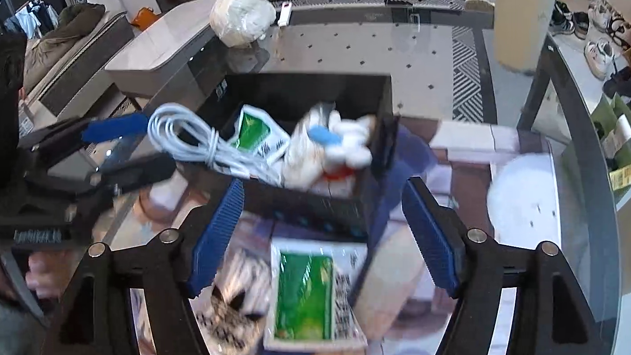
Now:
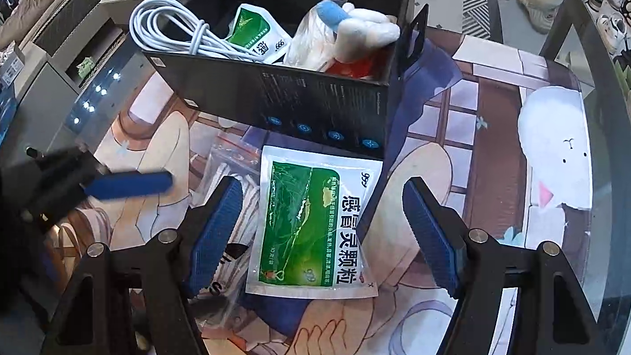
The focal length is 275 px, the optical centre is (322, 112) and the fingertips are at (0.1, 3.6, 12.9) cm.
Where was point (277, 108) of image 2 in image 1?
[280, 207]
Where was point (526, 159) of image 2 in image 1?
[494, 229]
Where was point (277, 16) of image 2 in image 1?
[275, 116]
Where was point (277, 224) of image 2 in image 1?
[286, 297]
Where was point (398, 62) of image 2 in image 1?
[374, 173]
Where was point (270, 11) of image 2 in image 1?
[270, 112]
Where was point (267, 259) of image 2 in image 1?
[279, 323]
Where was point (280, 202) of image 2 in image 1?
[287, 282]
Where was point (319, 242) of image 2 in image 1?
[320, 310]
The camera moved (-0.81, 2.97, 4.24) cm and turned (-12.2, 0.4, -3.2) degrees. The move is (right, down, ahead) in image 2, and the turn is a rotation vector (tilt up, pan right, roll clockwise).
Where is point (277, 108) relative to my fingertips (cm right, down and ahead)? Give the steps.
Match in image 1: (280, 207)
Lens distortion: too large to triangulate
Estimated depth ≈ 16.2 cm
Right of the camera = (x - centre x) * depth / focal length = (277 - 322) * 16.2 / 275 = -2.7 cm
Down from the camera = (y - centre y) * depth / focal length = (108 - 112) * 16.2 / 275 = -0.2 cm
From the fingertips = (right, down, depth) - fingertips = (-2.7, -0.2, 16.2) - (0.1, 3.6, 12.9) = (-2.8, -3.8, 3.3) cm
Between the fingers? no
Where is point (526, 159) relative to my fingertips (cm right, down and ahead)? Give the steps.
Match in image 1: (494, 229)
Lens distortion: too large to triangulate
Estimated depth ≈ 14.8 cm
Right of the camera ≈ 14.0 cm
Down from the camera ≈ 3.2 cm
From the fingertips = (right, down, depth) - fingertips = (14.0, 3.2, 14.8) - (0.1, 3.6, 12.9) = (13.9, -0.4, 1.9) cm
Between the fingers? no
